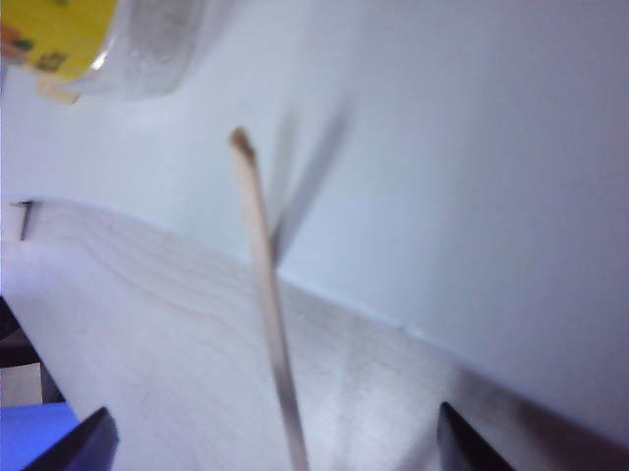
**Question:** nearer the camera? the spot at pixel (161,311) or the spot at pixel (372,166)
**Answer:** Looks like the spot at pixel (372,166).

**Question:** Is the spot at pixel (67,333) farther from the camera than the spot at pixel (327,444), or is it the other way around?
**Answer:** The spot at pixel (67,333), by depth.

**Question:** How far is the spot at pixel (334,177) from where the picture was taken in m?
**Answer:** The camera is 0.078 m from the spot at pixel (334,177).

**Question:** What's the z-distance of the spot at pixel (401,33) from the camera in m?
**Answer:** I'd estimate 0.072 m.

